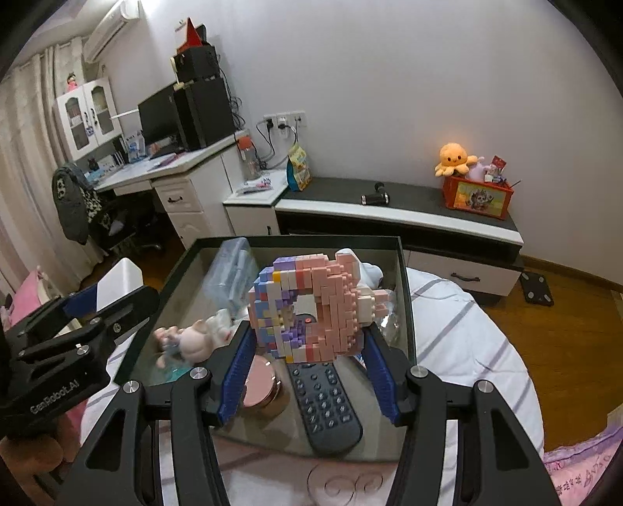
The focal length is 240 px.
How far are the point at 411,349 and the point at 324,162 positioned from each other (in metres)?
1.236

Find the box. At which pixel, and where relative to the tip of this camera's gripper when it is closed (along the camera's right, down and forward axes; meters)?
(403, 273), offset (0.097, -0.030, 0.100)

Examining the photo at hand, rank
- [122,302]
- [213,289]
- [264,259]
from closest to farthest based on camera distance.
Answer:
1. [122,302]
2. [213,289]
3. [264,259]

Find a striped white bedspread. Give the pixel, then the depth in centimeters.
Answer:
(460, 350), 20.2 centimeters

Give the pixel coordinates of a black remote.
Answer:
(327,405)

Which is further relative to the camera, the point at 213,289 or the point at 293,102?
the point at 293,102

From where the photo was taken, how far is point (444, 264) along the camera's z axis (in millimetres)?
941

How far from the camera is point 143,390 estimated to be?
0.199ft

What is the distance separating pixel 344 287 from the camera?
0.324 feet

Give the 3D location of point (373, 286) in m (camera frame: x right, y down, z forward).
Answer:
(0.070, 0.020, 0.243)

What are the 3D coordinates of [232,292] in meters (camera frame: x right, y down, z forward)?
(-0.081, 0.027, 0.251)

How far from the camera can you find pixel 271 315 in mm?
104

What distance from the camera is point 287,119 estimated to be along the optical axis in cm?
111.2

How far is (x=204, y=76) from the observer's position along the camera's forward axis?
84.0 cm

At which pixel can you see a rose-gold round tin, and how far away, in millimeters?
(261, 389), 161 millimeters

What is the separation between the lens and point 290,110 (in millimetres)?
1076

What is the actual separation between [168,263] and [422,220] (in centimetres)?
165.0

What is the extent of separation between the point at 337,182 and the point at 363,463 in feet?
4.080

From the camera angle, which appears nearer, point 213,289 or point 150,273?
point 213,289

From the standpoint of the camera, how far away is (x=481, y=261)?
843mm

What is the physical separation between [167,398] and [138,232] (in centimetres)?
192.0
